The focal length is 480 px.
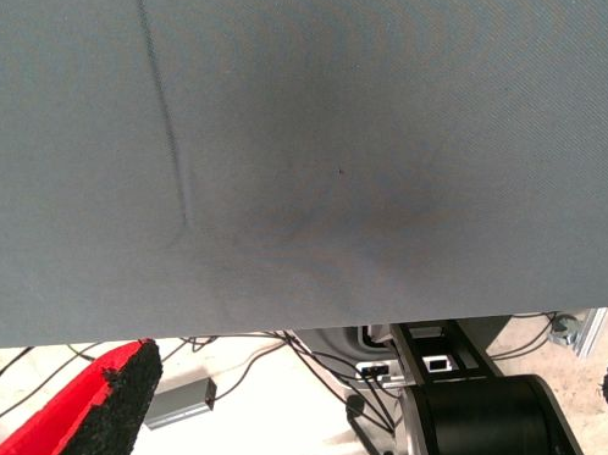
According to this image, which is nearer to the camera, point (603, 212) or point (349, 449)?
point (603, 212)

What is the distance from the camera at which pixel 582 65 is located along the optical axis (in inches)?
7.31

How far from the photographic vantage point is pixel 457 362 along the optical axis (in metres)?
0.702

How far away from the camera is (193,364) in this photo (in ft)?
4.403

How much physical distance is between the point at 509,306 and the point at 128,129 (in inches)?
7.86

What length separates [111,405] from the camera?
0.258 ft

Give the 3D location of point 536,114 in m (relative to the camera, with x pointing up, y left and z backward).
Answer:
(0.048, -0.098, -0.195)

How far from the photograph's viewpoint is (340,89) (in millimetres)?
189

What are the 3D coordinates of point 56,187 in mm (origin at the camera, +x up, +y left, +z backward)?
(16, 102, -206)

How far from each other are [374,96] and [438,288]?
0.102 m

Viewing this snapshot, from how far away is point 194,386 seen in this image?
1.380m

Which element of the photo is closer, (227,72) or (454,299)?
(227,72)

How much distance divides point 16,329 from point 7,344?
0.012 metres

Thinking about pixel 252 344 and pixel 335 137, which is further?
pixel 252 344

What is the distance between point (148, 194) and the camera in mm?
208

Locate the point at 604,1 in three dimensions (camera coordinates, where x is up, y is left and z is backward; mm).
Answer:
(86, -114, -175)

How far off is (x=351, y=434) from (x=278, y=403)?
275 mm

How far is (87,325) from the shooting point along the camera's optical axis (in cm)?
23.9

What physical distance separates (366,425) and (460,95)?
1400mm

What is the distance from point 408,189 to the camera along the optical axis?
0.687 ft

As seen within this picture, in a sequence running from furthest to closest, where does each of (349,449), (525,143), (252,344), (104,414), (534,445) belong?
(349,449) → (252,344) → (534,445) → (525,143) → (104,414)

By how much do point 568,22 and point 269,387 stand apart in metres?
1.336

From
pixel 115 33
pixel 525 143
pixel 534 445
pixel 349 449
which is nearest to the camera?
pixel 115 33
